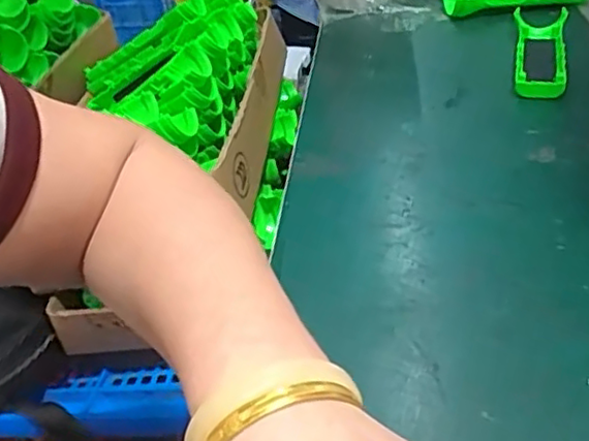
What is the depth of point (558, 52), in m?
0.62
